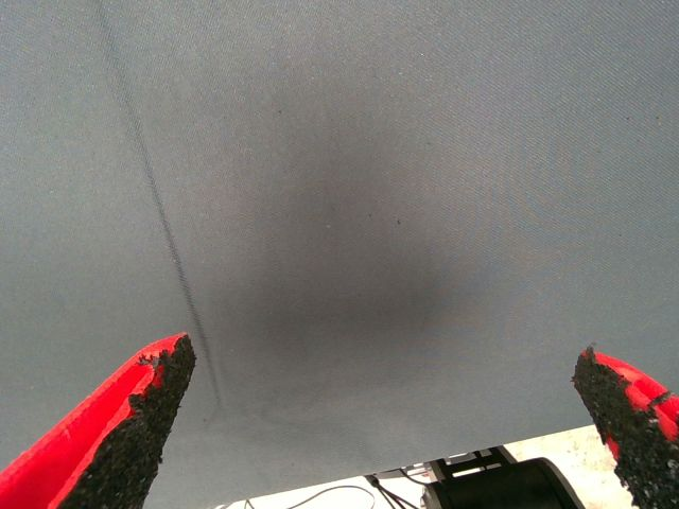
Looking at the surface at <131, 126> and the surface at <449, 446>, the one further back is the surface at <449, 446>.
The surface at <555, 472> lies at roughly 53.6 centimetres from the camera.
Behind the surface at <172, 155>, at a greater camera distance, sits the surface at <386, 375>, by 5.3 centimetres.
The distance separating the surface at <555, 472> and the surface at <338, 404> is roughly 45.5 centimetres.
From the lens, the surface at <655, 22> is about 18.6 centimetres away.
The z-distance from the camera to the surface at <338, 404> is 23.3 centimetres.
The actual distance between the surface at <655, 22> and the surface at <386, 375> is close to 21.3 centimetres.
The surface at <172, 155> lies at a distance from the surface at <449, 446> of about 22.6 centimetres.
